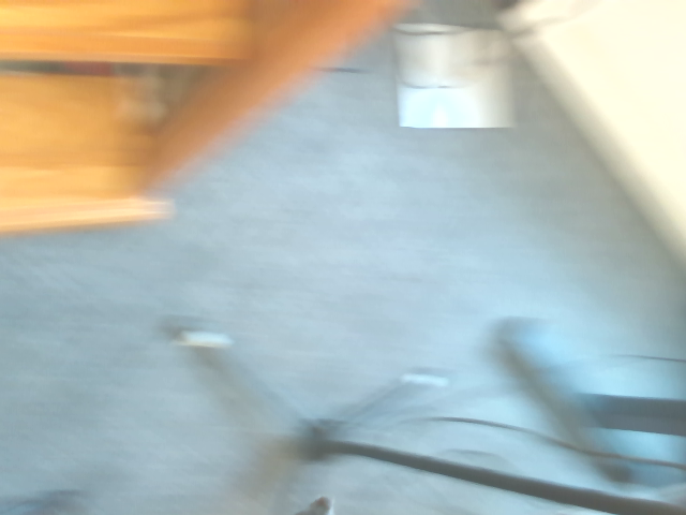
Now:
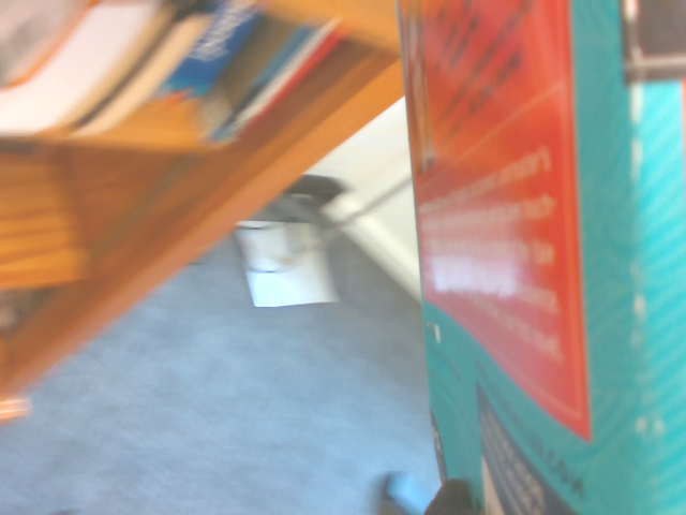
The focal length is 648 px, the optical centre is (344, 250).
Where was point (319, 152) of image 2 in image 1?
out of view
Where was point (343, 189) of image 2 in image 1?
out of view
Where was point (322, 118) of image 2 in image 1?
out of view
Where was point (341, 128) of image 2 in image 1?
out of view
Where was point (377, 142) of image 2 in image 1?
out of view
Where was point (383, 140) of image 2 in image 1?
out of view
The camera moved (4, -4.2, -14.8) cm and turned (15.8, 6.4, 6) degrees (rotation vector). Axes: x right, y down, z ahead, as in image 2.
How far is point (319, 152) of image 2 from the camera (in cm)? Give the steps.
Match in image 1: out of view, so can't triangulate
Estimated depth ≈ 48.3 cm
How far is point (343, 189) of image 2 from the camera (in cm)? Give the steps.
Match in image 1: out of view, so can't triangulate
Estimated depth ≈ 146.1 cm
